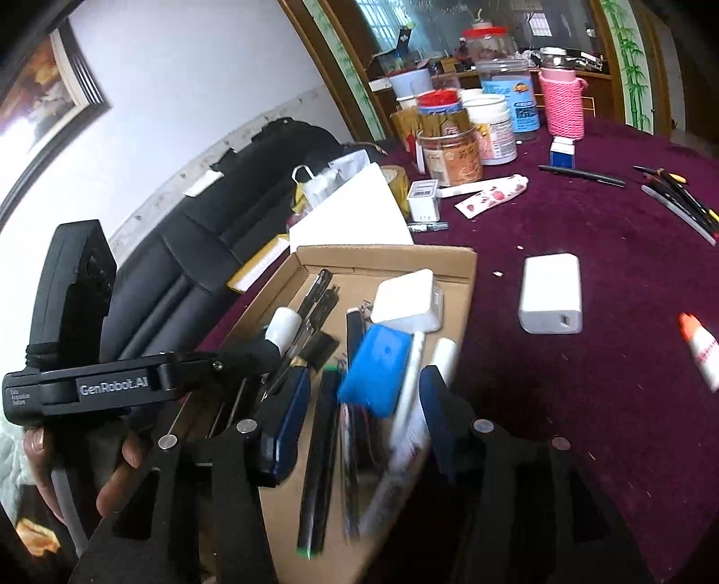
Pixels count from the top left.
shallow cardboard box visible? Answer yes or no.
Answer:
yes
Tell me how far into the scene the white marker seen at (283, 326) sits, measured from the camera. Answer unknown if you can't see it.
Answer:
approx. 23.7 centimetres
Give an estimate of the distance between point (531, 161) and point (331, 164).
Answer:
approx. 89.5 centimetres
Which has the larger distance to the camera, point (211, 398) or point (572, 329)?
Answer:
point (211, 398)
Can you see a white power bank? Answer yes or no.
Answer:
yes
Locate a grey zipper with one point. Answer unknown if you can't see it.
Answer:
unknown
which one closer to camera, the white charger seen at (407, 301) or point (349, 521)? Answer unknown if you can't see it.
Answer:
point (349, 521)
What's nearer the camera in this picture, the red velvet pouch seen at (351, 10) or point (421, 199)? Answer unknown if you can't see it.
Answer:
unknown
